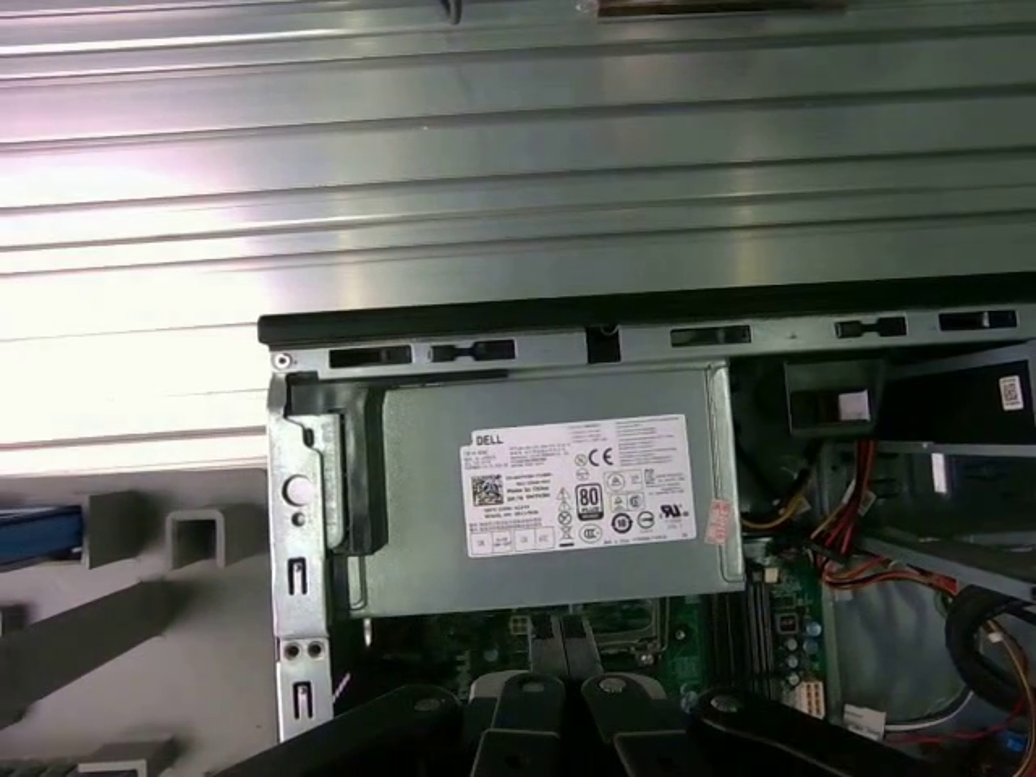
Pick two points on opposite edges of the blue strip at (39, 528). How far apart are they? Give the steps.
True span ≈ 2.6 cm
Edges: (36, 508), (44, 561)
Apparent span = sqrt((44 - 36)^2 + (561 - 508)^2) = 54 px
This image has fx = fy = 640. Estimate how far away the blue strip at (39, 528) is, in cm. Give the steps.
Depth = focal length * true span / apparent span = 640 * 2.6 / 54 = 30.8 cm
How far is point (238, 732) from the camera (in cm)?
35.6
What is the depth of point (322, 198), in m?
0.383
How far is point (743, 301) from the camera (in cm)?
21.0
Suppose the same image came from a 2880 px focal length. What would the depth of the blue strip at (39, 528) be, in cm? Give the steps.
Depth = focal length * true span / apparent span = 2880 * 2.6 / 54 = 138.7 cm
